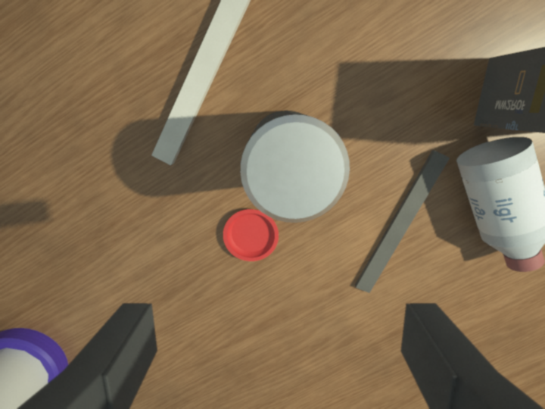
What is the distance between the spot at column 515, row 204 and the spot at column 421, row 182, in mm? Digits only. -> 76
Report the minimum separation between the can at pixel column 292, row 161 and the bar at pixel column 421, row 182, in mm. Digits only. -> 93
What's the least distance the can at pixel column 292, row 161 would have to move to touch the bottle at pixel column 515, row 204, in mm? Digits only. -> 118
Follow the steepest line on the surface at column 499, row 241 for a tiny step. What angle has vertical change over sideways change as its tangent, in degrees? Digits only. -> 58
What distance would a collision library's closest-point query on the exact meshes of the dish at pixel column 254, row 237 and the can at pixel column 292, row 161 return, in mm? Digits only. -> 31
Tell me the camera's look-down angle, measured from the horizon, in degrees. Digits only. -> 74
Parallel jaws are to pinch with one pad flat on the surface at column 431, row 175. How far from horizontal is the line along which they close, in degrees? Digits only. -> 90
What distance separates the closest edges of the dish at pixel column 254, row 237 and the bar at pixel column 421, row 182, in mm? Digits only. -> 94
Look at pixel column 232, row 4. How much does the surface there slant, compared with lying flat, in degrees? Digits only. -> 0
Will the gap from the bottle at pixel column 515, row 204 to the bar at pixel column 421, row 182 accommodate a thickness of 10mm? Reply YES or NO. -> NO
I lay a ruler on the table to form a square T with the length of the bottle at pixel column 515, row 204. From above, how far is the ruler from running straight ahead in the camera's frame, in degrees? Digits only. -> 65
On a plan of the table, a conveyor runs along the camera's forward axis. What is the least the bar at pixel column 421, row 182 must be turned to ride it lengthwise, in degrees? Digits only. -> 27
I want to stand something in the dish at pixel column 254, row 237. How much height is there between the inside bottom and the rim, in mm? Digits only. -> 6
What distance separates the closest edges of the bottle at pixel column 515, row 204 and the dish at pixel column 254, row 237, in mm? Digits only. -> 172
